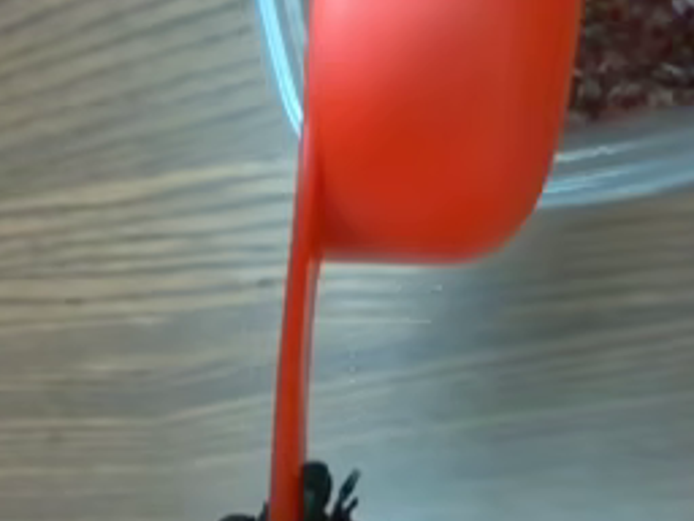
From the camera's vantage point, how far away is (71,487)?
0.355 metres

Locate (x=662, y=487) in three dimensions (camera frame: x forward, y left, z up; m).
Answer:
(0.312, -0.110, -0.079)

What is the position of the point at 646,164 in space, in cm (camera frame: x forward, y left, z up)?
(22.3, -7.5, 2.4)

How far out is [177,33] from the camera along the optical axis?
308mm

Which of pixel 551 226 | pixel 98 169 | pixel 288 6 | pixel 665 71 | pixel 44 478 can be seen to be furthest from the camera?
pixel 44 478

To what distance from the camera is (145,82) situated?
0.313 meters

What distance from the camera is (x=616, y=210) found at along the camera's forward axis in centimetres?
29.5

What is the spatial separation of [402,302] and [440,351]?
2.2 centimetres

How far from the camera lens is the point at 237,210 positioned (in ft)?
1.042

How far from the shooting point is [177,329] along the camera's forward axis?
0.332 meters

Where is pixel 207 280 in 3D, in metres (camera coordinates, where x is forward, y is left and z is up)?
(0.325, 0.052, -0.007)

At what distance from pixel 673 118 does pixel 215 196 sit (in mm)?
157

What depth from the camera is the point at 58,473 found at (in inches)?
13.95

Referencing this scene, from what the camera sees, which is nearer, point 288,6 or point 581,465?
point 288,6

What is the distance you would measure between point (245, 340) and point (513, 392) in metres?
0.099

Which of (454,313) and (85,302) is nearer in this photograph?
(454,313)

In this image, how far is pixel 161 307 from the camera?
331 millimetres

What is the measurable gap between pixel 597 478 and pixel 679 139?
0.466 ft

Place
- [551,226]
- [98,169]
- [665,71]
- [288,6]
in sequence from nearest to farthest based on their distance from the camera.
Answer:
1. [288,6]
2. [665,71]
3. [551,226]
4. [98,169]

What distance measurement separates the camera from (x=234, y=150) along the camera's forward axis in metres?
0.313

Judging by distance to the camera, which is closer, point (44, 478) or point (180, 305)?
point (180, 305)

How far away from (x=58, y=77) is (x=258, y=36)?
0.256 feet

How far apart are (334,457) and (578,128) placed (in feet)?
0.499
